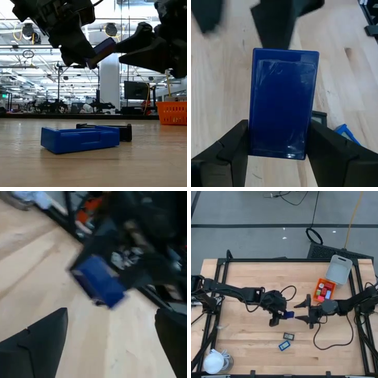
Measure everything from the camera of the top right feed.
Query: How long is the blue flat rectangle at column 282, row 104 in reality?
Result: Roughly 5.7 centimetres.
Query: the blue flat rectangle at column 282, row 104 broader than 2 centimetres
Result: Yes
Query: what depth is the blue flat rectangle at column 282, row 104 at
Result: About 8.7 centimetres.
